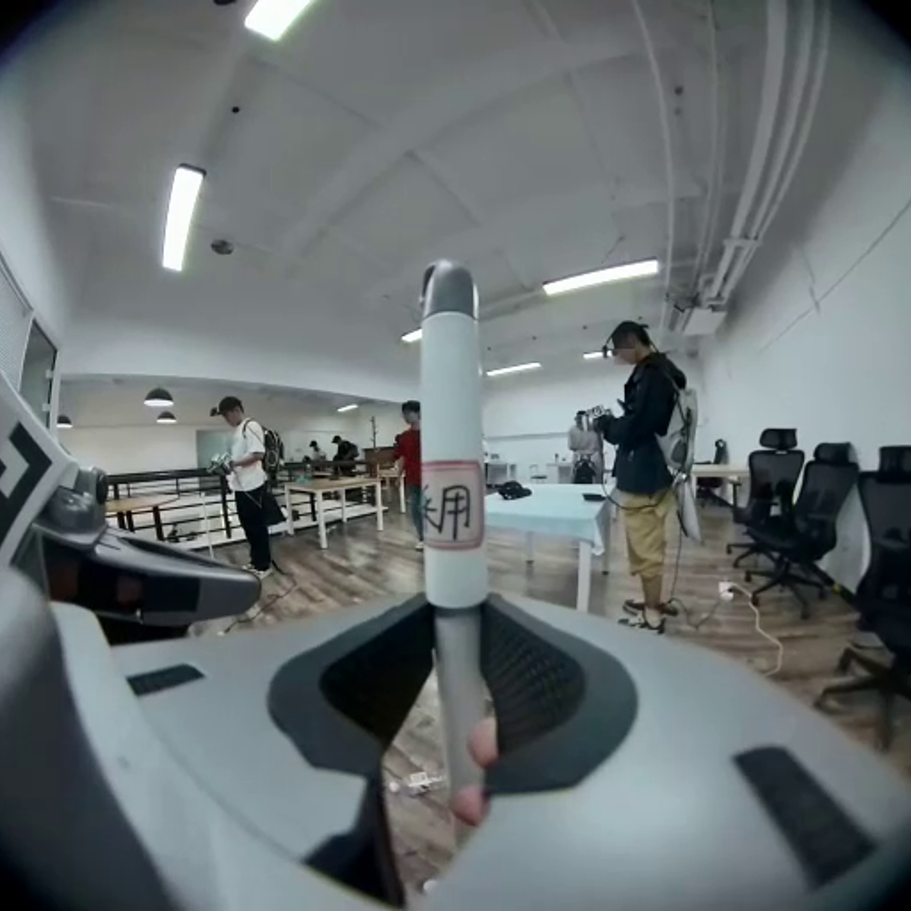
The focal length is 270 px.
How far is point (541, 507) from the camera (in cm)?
138.7
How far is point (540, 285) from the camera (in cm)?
344.5
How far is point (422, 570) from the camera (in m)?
2.380
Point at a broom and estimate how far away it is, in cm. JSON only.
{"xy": [451, 427], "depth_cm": 9.8}
